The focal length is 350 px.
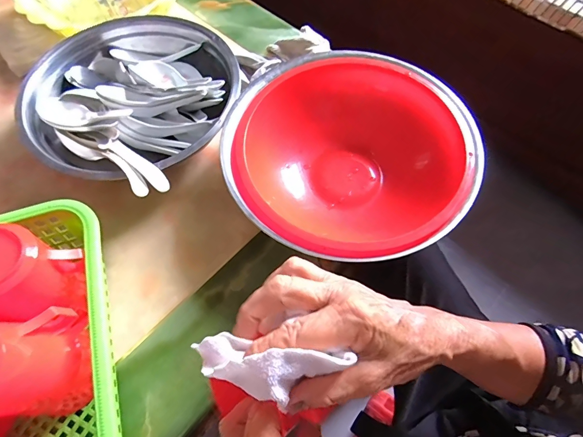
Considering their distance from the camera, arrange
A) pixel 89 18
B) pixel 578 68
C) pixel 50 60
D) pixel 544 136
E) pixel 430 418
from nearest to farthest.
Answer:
pixel 430 418, pixel 50 60, pixel 89 18, pixel 578 68, pixel 544 136

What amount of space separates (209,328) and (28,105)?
34.0 centimetres

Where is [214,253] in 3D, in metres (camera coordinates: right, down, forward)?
(-0.088, 0.040, 0.415)

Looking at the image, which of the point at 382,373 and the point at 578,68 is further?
the point at 578,68

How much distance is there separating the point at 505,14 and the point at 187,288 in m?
0.809

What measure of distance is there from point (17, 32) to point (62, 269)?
46.9 centimetres

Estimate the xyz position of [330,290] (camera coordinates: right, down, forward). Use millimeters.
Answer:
(25, 47, 230)

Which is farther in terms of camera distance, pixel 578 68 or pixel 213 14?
pixel 578 68

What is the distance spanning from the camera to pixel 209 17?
59.6 cm

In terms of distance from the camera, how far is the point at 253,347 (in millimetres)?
212

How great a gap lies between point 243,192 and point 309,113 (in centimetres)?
15.4

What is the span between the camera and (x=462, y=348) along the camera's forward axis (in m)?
0.232

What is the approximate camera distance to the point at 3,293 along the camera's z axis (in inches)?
11.67

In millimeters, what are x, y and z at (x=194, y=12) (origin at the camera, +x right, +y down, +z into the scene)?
(-162, -345, 602)

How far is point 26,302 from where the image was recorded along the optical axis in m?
0.318

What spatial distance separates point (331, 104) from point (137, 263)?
0.303m

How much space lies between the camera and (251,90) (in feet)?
1.427

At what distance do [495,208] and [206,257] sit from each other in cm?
81.8

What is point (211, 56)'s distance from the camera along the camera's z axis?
1.592ft

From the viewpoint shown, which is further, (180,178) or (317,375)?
(180,178)

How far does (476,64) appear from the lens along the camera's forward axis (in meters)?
0.835

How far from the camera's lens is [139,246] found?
421 mm

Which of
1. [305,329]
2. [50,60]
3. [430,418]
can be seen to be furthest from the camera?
[50,60]
